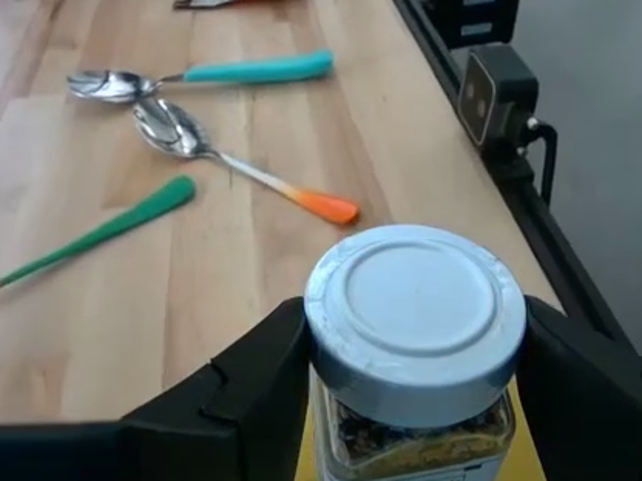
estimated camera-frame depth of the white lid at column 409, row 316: 92 millimeters
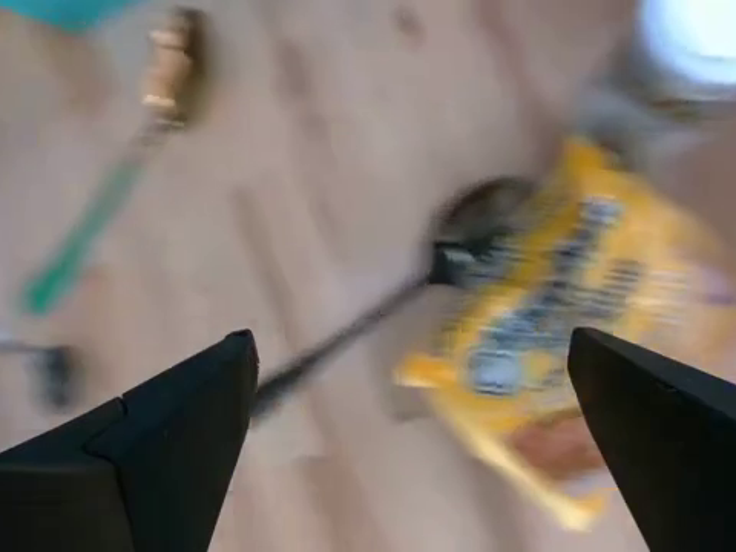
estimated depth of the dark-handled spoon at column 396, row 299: 264 millimeters
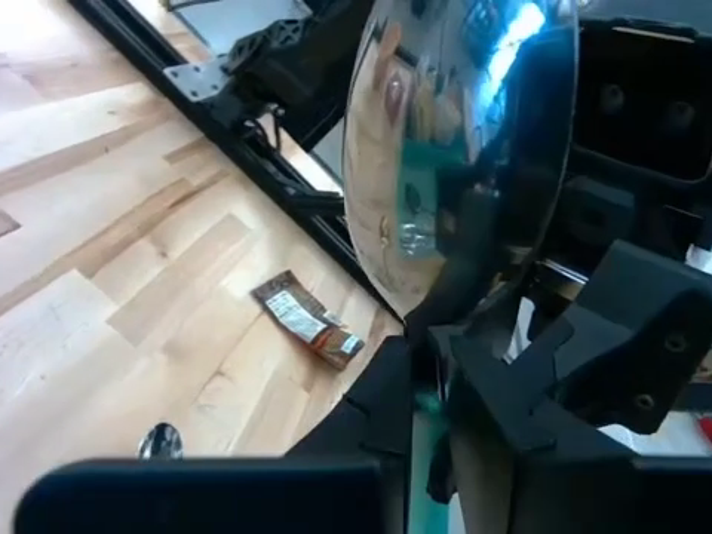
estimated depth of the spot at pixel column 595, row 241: 141 millimeters
